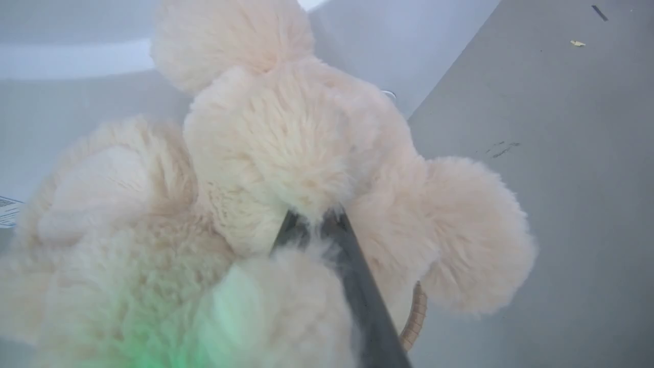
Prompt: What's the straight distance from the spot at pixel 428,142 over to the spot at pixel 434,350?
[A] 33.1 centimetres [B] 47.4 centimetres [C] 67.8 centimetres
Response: A

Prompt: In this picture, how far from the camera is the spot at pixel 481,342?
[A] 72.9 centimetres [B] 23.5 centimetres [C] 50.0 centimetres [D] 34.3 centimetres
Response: D

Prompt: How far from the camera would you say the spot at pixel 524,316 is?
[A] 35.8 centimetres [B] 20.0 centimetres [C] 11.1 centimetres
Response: A

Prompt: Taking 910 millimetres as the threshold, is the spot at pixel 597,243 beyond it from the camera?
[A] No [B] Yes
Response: A

